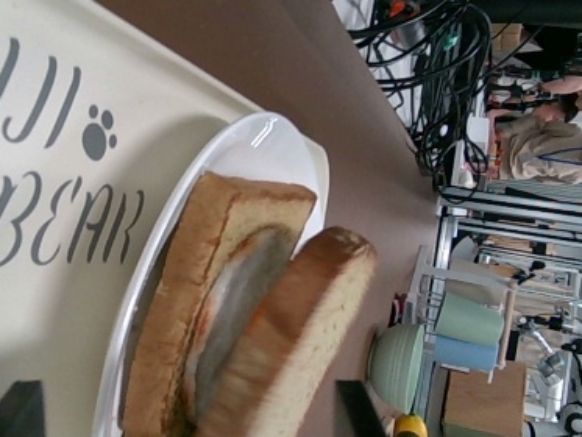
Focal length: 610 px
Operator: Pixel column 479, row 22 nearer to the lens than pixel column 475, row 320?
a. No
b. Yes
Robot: b
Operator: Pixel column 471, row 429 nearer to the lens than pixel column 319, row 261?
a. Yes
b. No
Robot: b
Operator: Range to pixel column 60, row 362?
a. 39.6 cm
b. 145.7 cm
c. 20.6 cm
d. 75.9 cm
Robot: c
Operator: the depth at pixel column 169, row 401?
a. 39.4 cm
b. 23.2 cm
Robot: b
